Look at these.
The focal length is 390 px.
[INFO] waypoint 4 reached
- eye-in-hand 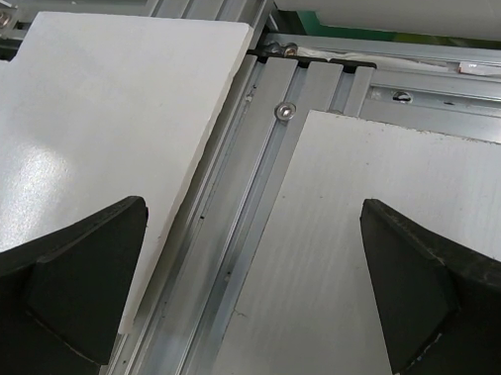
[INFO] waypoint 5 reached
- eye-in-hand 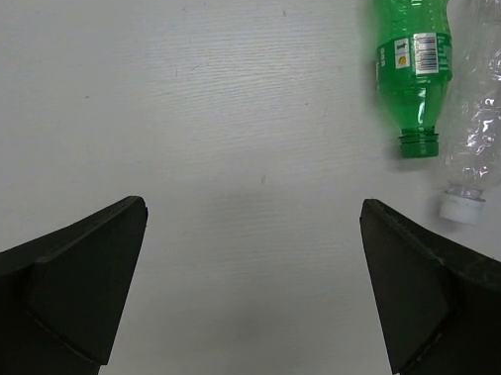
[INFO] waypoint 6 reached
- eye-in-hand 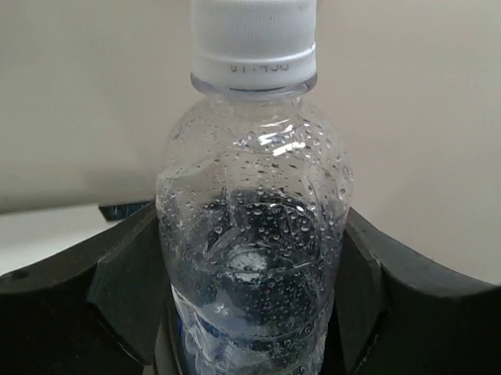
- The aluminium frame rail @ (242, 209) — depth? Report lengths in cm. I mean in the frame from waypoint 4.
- 22.1 cm
